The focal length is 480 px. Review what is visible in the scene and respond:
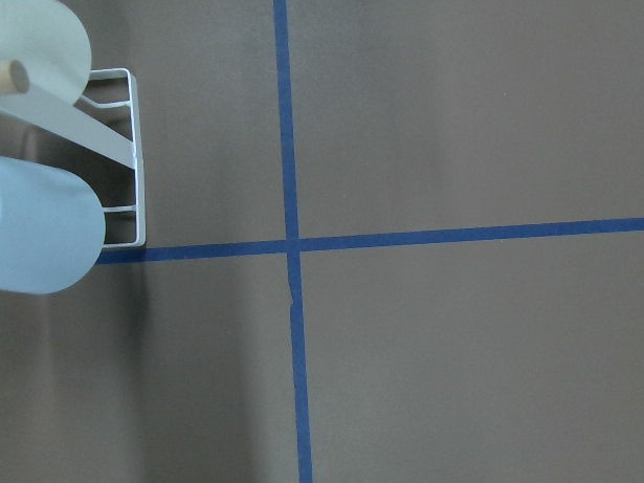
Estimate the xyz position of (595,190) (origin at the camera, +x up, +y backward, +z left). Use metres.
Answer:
(0.039, -0.368, -0.210)

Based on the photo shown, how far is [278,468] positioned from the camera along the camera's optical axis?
0.360 metres

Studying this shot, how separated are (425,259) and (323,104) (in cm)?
14.2

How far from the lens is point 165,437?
14.17 inches

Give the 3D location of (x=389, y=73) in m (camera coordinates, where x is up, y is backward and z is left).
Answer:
(0.129, -0.371, -0.051)

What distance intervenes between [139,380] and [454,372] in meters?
0.235

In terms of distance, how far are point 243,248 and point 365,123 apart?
134mm

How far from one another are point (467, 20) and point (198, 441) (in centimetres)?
37.9

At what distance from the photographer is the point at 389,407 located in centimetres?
36.2

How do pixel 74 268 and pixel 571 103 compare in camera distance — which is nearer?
pixel 74 268

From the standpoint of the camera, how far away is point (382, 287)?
0.366 meters

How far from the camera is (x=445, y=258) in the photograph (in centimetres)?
36.7

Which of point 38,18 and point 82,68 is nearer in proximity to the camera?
point 38,18

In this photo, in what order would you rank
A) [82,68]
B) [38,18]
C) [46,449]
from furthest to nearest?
[46,449], [82,68], [38,18]

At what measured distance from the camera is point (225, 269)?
365 mm

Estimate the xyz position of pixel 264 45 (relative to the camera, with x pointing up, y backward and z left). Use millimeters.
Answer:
(150, -371, 44)

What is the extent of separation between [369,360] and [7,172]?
0.258 m

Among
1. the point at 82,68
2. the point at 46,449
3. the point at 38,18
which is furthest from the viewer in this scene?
the point at 46,449

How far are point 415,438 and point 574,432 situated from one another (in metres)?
0.120

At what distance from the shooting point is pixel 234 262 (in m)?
0.365

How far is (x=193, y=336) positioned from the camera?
36.3 cm

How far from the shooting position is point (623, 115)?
1.217ft
